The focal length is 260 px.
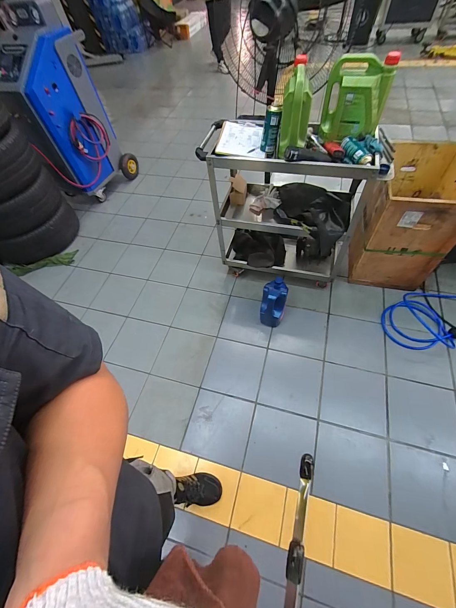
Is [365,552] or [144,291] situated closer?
[365,552]

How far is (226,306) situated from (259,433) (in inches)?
30.02

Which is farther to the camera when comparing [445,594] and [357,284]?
[357,284]

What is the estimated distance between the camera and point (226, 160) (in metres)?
1.133

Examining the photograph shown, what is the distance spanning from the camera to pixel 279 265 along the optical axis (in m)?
1.664

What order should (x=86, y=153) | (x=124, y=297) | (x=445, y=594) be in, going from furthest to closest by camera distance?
(x=86, y=153)
(x=124, y=297)
(x=445, y=594)

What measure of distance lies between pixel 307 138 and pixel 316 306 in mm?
972

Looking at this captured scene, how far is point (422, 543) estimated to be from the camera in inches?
43.98

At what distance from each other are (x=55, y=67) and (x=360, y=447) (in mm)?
3110

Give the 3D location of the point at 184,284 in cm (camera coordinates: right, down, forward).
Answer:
(-30.1, -13.5, 181.6)

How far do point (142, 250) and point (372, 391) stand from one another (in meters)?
1.835

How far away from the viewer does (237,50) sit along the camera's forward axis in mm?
1415

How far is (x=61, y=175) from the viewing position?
223.9 cm

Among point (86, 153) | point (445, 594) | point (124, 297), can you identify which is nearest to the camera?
point (445, 594)

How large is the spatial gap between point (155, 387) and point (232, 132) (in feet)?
4.473

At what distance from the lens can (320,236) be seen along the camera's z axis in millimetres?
1338

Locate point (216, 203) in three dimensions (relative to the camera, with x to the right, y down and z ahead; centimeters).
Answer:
(-5.8, -53.0, 137.3)

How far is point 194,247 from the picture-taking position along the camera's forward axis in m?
2.009

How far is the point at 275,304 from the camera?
56.79 inches

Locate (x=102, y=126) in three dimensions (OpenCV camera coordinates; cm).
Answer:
(-106.6, -150.7, 220.4)

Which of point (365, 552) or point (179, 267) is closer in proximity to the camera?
point (365, 552)

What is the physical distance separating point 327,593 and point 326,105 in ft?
6.525

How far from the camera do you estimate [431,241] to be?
1.333m
